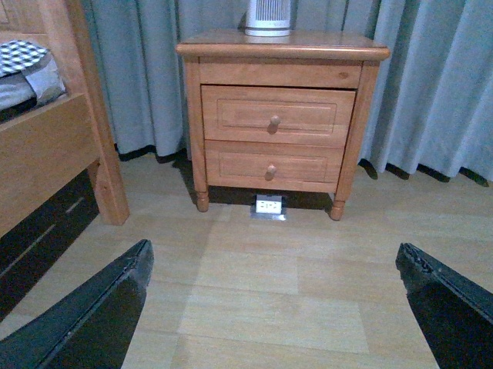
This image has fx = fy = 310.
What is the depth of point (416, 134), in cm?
107.7
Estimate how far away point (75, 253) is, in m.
0.806
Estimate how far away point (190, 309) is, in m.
0.669
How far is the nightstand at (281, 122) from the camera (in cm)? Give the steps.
Physical size ≈ 44.2 cm
Opposite edges: (190, 117), (364, 128)
Apparent size = √((364 - 190)² + (128 - 117)²) = 174 px
Distance = focal length × physical size / apparent size = 310 × 44.2 / 174 = 78.7 cm
